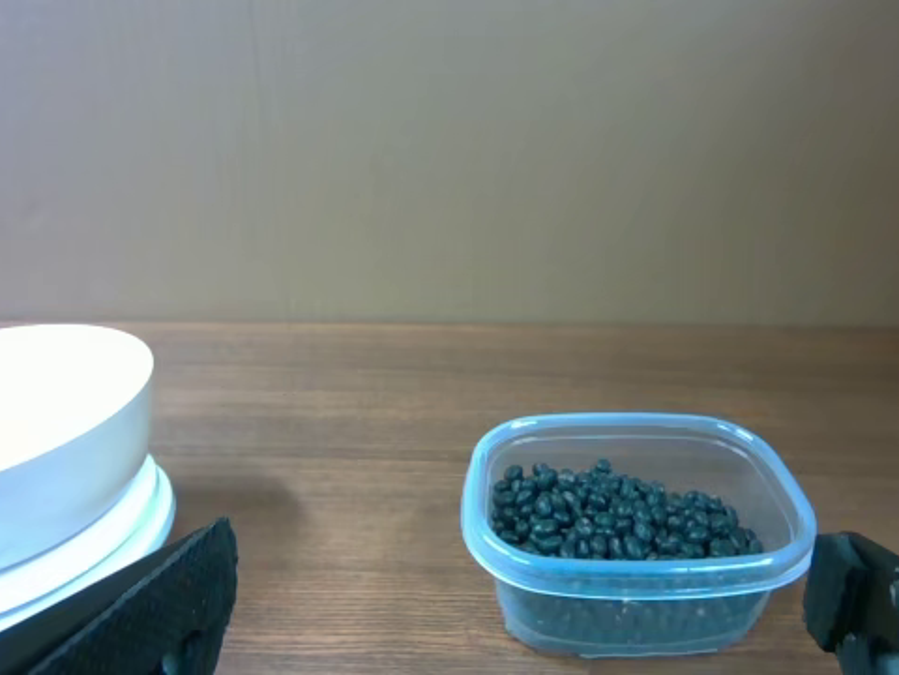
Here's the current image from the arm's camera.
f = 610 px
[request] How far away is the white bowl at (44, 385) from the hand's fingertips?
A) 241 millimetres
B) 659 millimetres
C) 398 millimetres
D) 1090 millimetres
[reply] C) 398 millimetres
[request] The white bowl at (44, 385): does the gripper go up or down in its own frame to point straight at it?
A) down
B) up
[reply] A) down
